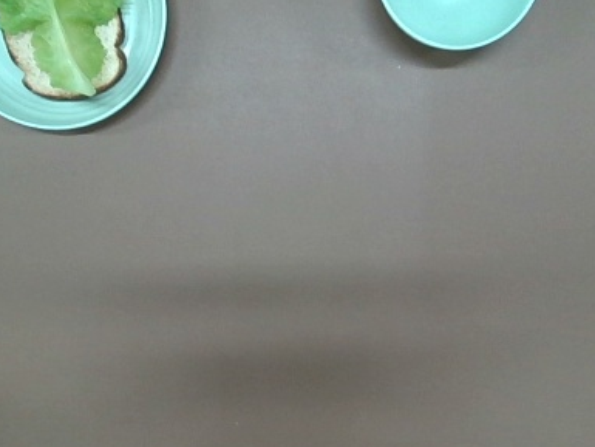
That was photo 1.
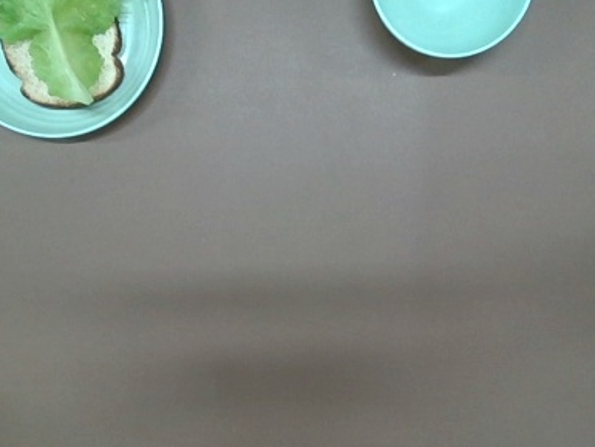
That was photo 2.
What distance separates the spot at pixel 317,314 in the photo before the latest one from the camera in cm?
56.7 cm.
